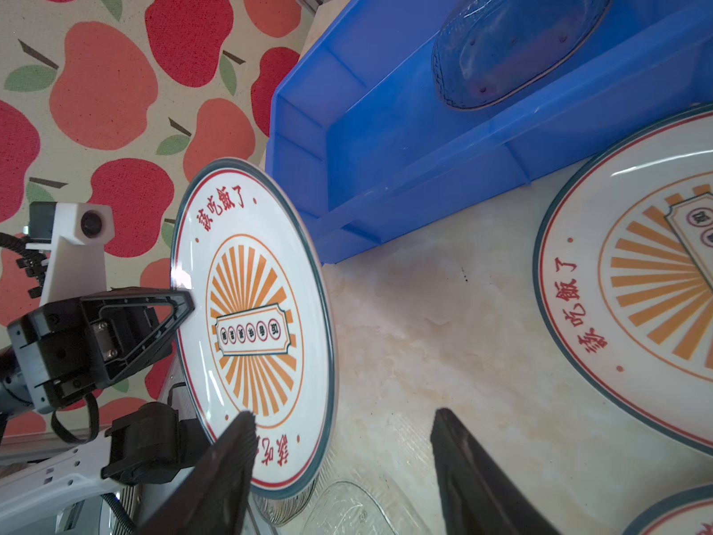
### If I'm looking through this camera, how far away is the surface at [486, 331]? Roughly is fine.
It's about 10 in away.

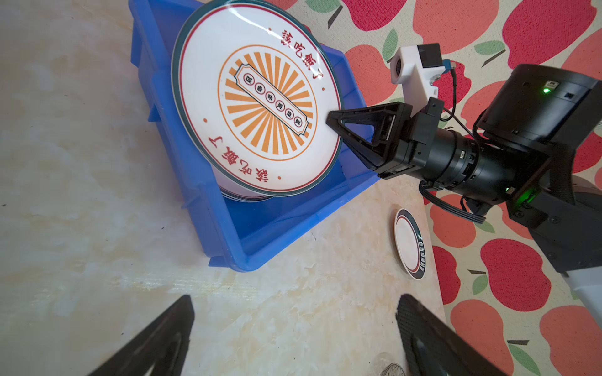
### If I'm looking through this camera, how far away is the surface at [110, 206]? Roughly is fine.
It's about 8 in away.

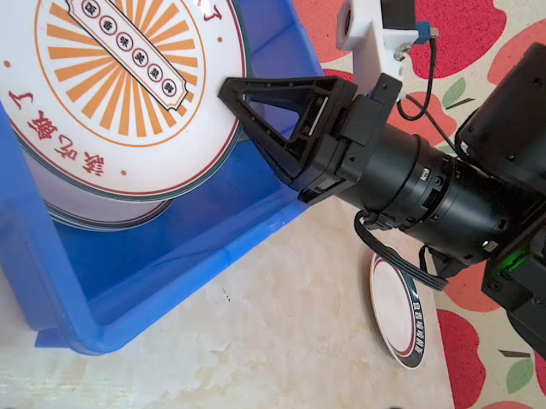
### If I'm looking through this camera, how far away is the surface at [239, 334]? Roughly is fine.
It's about 14 in away.

